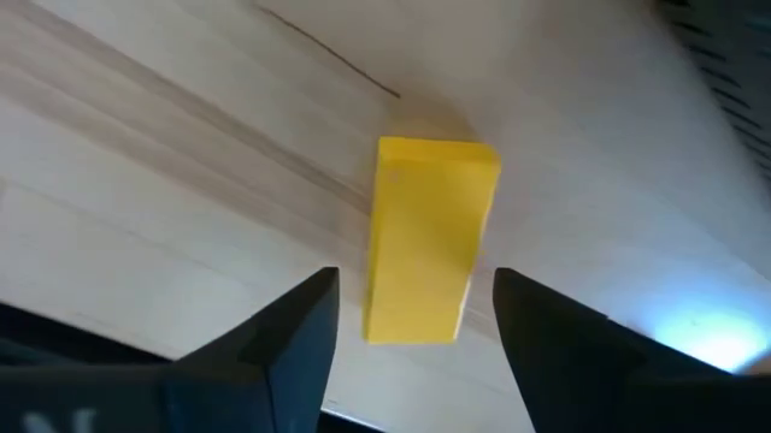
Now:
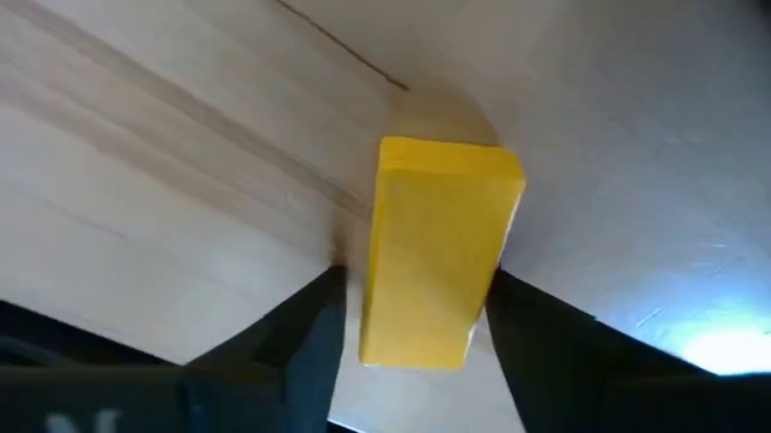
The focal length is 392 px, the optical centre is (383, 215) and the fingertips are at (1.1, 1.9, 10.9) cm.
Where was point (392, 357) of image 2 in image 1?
[392, 334]
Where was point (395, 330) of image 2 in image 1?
[395, 308]
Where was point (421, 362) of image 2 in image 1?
[417, 338]
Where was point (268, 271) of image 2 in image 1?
[273, 266]
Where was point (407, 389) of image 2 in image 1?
[400, 368]
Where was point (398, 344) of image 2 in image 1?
[397, 321]
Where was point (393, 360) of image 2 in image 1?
[393, 337]
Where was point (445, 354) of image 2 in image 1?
[439, 329]
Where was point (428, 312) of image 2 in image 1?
[424, 284]
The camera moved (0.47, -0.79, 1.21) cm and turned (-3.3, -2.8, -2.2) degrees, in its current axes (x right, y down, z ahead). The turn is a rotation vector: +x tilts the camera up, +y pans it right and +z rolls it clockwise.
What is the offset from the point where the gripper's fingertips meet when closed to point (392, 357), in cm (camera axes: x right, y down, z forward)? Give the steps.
Same point in image 1: (392, 334)
Lens distortion: small
With the camera's turn undone = (392, 334) rotated by (3.3, 2.8, 2.2) degrees = (407, 311)
Shift in y = 311 - 357 = -46 px
Pixels from centre = 311 - 215 = 96 px
Depth = (focal length * move down - pixels from centre * move ahead) / shift = (392 * (-0.79) - 96 * 1.21) / (-46) = (-309.68 - 116.16) / (-46) = -425.84 / (-46) = 9.3 cm
Right of the camera = (x - centre x) * depth / focal length = (392 - 383) * 9.3 / 392 = 0.2 cm
Down from the camera = (y - centre y) * depth / focal length = (357 - 215) * 9.3 / 392 = 3.4 cm
Offset = (right, down, depth) - fingertips = (0.2, 3.4, 9.3) - (1.1, 1.9, 10.9) = (-0.9, 1.5, -1.6) cm
Is that point where the fingertips would close? yes
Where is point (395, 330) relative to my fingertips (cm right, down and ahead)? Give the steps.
Same point in image 1: (395, 308)
Lens distortion: small
With the camera's turn undone = (395, 308) rotated by (3.3, 2.8, 2.2) degrees = (411, 285)
Shift in y = 285 - 330 = -45 px
Pixels from centre = 285 - 215 = 70 px
Depth = (focal length * move down - pixels from centre * move ahead) / shift = (392 * (-0.79) - 70 * 1.21) / (-45) = (-309.68 - 84.7) / (-45) = -394.38 / (-45) = 8.8 cm
Right of the camera = (x - centre x) * depth / focal length = (395 - 383) * 8.8 / 392 = 0.3 cm
Down from the camera = (y - centre y) * depth / focal length = (330 - 215) * 8.8 / 392 = 2.6 cm
Offset = (right, down, depth) - fingertips = (0.3, 2.6, 8.8) - (1.1, 1.9, 10.9) = (-0.8, 0.7, -2.1) cm
Is that point where the fingertips would close? yes
